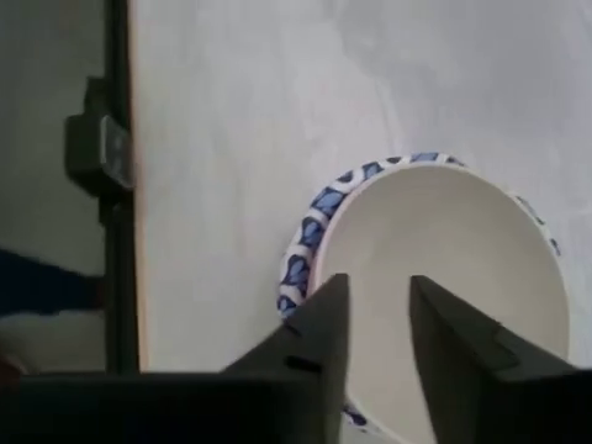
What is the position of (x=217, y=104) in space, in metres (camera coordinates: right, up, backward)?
(-0.065, 0.099, -0.347)

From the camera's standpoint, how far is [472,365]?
0.061 metres

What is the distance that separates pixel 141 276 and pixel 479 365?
0.270 meters

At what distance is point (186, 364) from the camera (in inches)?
10.68

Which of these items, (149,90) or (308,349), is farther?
(149,90)

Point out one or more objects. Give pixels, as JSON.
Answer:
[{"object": "plain cream bowl", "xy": [447, 271]}]

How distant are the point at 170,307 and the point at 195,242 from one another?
0.161 feet

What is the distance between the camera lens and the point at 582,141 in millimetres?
312

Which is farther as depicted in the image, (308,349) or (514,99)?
(514,99)

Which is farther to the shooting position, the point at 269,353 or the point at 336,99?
the point at 336,99

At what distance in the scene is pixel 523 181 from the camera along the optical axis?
29.9 cm

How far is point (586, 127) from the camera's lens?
1.037ft

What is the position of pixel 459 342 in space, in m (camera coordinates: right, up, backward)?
(0.028, -0.021, -0.066)

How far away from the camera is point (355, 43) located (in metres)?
0.364

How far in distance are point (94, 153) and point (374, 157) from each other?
204 millimetres

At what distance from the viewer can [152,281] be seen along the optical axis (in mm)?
290

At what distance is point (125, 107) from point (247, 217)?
0.142 m

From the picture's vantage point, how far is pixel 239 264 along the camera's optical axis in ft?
0.966
